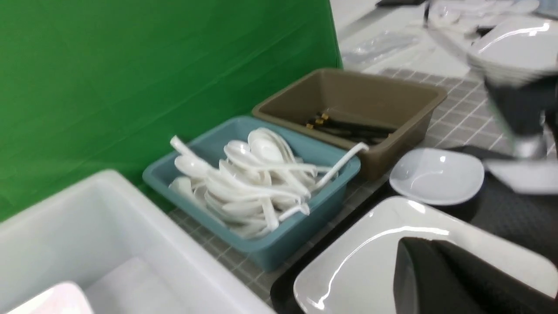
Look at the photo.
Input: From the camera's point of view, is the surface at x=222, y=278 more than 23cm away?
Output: yes
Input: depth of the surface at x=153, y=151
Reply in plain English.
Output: The surface at x=153, y=151 sits 68.2cm from the camera.
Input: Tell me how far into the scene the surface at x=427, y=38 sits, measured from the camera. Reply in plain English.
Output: The range from the camera to the surface at x=427, y=38 is 112.1cm.
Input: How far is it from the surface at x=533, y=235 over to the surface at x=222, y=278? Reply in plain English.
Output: distance from the surface at x=533, y=235 to the surface at x=222, y=278 is roughly 39.9cm
